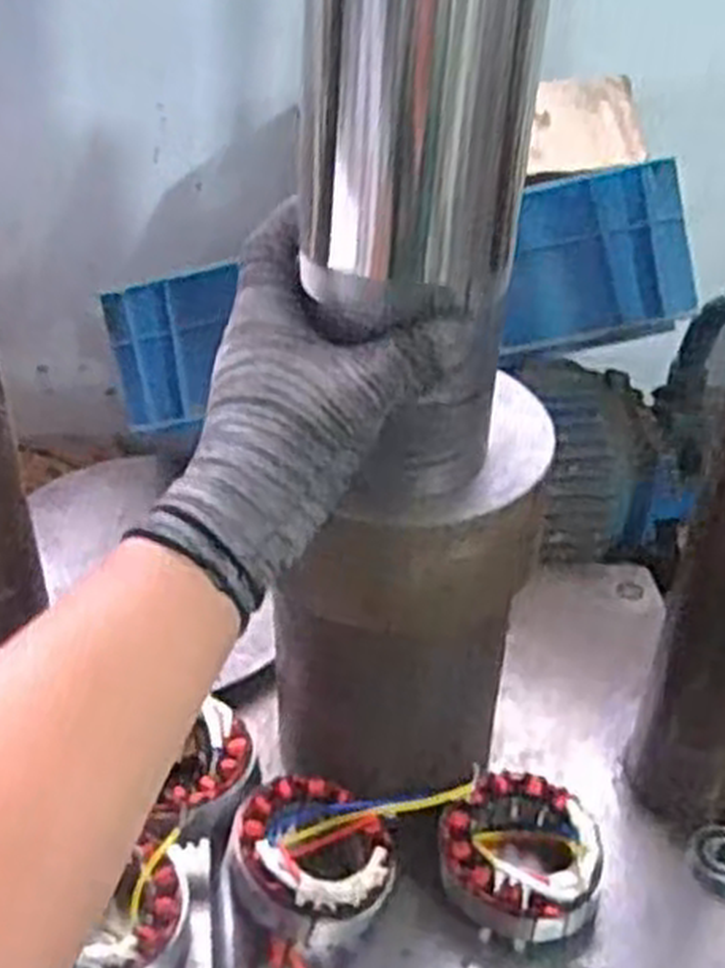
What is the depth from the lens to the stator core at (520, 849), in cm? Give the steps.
Edges: (520, 772), (520, 949)
Physical span parallel to the image plane ≈ 9.7 cm
Apparent span = 949 − 772 = 177 px
Focal length ≈ 1050 px
Depth = focal length × physical span ÷ apparent span = 1050 × 9.7 ÷ 177 = 57.5 cm
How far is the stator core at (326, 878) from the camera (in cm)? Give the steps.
Edges: (311, 778), (311, 952)
Physical span parallel to the image plane ≈ 9.4 cm
Apparent span = 952 − 778 = 174 px
Depth = focal length × physical span ÷ apparent span = 1050 × 9.4 ÷ 174 = 56.7 cm
